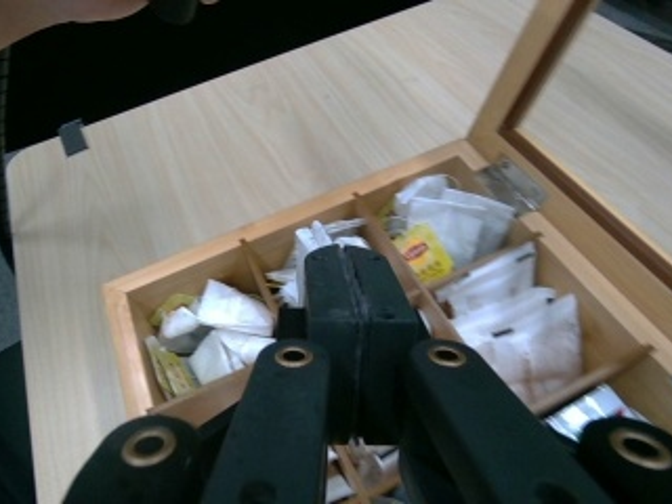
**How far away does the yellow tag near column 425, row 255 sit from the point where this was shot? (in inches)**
10.0

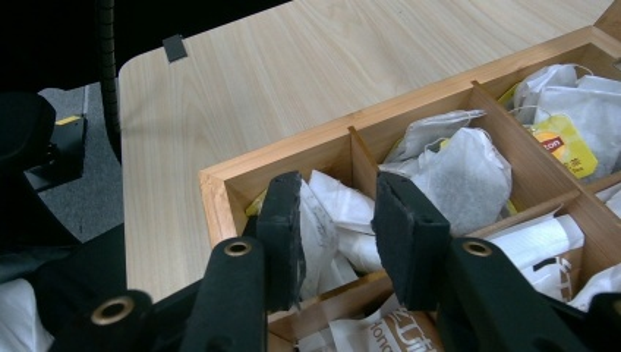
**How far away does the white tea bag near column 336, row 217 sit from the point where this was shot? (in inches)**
5.7

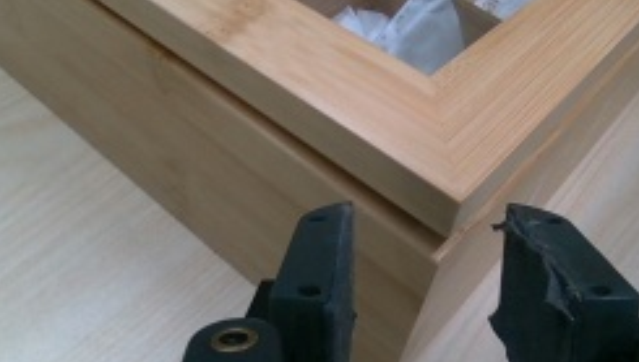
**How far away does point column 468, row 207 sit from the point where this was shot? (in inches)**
4.1

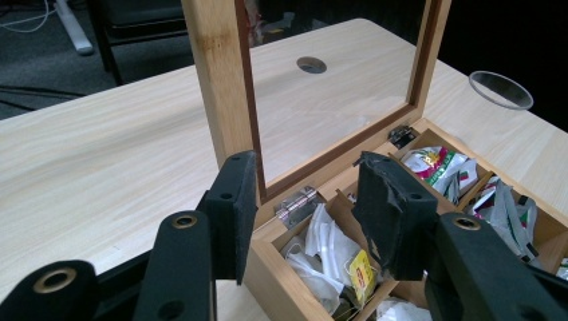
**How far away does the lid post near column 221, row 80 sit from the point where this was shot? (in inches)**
5.0

